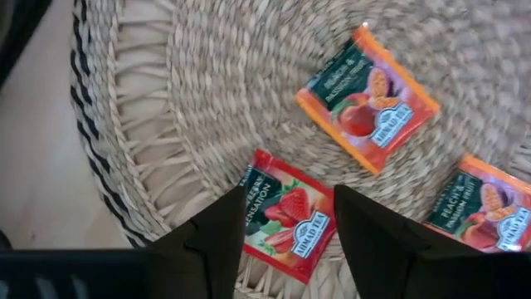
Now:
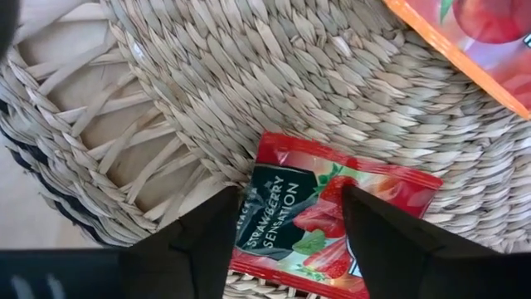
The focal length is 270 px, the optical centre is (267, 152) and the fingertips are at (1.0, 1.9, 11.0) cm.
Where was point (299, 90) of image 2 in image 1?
[262, 147]
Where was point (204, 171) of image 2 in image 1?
[201, 188]
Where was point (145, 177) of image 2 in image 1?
[165, 186]
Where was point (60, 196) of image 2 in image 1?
[109, 192]
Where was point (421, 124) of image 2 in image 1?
[328, 174]
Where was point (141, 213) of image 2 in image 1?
[156, 210]
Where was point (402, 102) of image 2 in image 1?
[317, 161]
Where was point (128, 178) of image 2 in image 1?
[154, 186]
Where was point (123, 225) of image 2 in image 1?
[143, 217]
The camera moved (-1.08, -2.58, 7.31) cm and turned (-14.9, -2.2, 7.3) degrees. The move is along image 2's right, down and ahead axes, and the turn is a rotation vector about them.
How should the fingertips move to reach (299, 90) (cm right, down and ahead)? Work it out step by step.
In image 1: (262, 147)
Lens distortion: small
Without the rotation = (262, 147) rotated by (14.9, 2.2, -7.3) degrees = (267, 75)
Parallax in x = 267 - 299 = -32 px
Pixels from centre = 267 - 267 = 0 px
Depth = (focal length * move right - pixels from centre * move ahead) / parallax = (270 * (-1.08) - 0 * 7.31) / (-32) = (-291.6 - 0) / (-32) = -291.6 / (-32) = 9.1 cm
Right of the camera = (x - centre x) * depth / focal length = (299 - 267) * 9.1 / 270 = 1.1 cm
Down from the camera = (y - centre y) * depth / focal length = (90 - 152) * 9.1 / 270 = -2.1 cm
From the fingertips = (right, down, depth) - fingertips = (1.1, -2.1, 9.1) - (1.0, 1.9, 11.0) = (0.1, -4.0, -1.9) cm
Between the fingers? no
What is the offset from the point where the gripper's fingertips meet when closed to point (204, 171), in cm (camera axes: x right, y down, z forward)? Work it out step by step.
In image 1: (201, 188)
Lens distortion: small
Without the rotation = (201, 188) rotated by (14.9, 2.2, -7.3) degrees = (213, 125)
Parallax in y = 125 - 171 = -46 px
Pixels from centre = 125 - 152 = -27 px
Depth = (focal length * move down - pixels from centre * move ahead) / parallax = (270 * (-2.58) - (-27) * 7.31) / (-46) = (-696.6 - (-197.37)) / (-46) = -499.23 / (-46) = 10.9 cm
Right of the camera = (x - centre x) * depth / focal length = (204 - 267) * 10.9 / 270 = -2.5 cm
Down from the camera = (y - centre y) * depth / focal length = (171 - 152) * 10.9 / 270 = 0.8 cm
From the fingertips = (right, down, depth) - fingertips = (-2.5, 0.8, 10.9) - (1.0, 1.9, 11.0) = (-3.5, -1.1, -0.1) cm
Between the fingers? maybe
